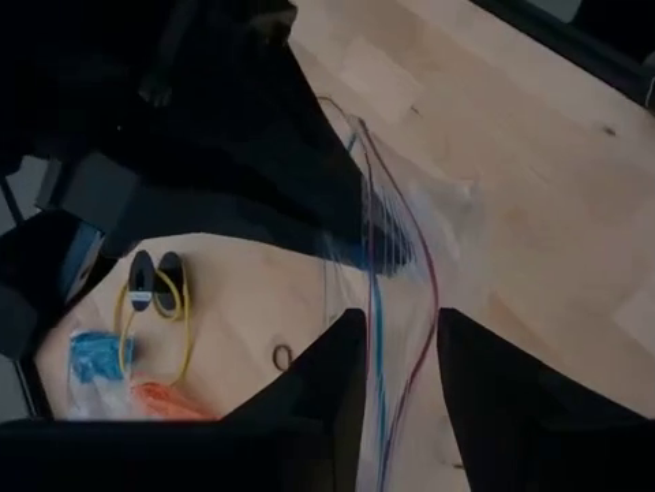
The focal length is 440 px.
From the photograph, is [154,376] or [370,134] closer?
[370,134]

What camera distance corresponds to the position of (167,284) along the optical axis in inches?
19.82

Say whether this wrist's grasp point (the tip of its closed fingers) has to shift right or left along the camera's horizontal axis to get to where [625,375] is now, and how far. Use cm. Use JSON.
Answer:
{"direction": "right", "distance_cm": 17.1}

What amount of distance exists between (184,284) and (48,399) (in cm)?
33.2

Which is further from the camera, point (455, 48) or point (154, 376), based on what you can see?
point (154, 376)

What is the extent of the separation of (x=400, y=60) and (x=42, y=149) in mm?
345

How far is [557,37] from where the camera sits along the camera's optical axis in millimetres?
314

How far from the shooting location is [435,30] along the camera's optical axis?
37.4 cm

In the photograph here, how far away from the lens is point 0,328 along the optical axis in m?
0.13

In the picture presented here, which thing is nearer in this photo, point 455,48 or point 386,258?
point 386,258

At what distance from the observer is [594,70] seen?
0.30 meters

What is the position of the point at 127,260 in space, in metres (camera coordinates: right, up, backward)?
(-0.256, -0.019, -0.593)

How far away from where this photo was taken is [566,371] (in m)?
0.28

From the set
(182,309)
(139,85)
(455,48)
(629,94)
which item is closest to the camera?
(139,85)

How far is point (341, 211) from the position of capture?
0.392 ft

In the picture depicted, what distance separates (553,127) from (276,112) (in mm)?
275

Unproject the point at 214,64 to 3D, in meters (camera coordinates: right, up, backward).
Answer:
(-0.024, 0.039, -0.099)

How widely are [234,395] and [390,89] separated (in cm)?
33.5

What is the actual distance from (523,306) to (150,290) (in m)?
0.37

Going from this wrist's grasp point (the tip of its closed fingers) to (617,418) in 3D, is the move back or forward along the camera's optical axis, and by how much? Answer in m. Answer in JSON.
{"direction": "back", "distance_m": 0.054}

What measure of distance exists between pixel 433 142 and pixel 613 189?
141mm

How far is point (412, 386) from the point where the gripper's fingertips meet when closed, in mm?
262

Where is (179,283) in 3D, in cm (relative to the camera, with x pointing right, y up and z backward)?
(-16.3, -4.2, -50.7)

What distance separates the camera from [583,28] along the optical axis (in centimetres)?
30.4

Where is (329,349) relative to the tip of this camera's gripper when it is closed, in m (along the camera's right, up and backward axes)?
(-0.020, 0.001, 0.027)

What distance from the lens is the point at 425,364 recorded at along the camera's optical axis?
0.34 meters

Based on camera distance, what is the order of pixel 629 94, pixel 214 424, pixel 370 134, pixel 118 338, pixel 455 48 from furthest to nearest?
pixel 118 338 > pixel 370 134 > pixel 455 48 > pixel 629 94 > pixel 214 424
